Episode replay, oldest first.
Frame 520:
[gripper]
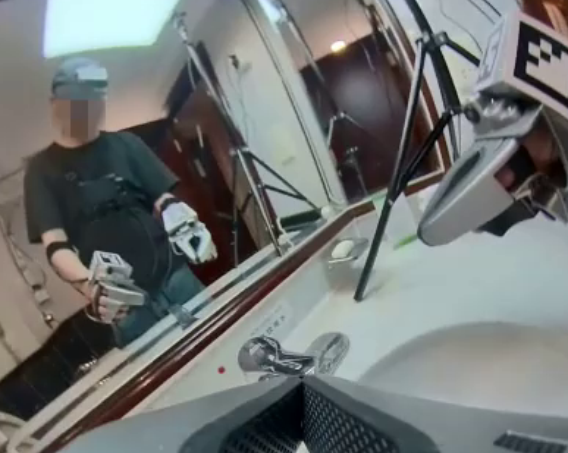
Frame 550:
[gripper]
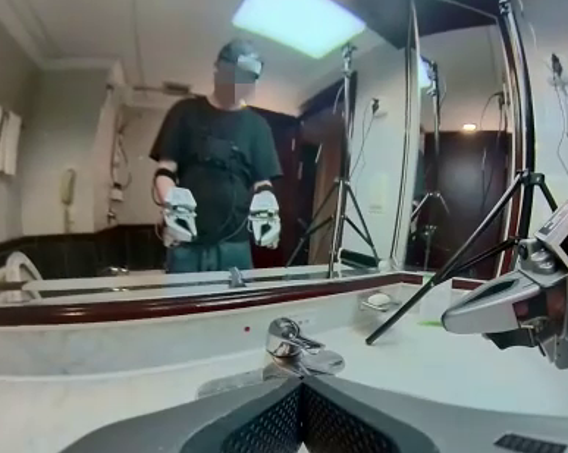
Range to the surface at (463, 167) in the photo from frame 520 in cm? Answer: 17.3 cm.
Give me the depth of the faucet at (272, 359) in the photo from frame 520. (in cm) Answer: 20.4 cm.
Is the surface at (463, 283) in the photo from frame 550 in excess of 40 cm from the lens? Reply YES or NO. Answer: YES.
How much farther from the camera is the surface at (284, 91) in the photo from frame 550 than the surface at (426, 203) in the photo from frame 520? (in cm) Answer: 132.1 cm.
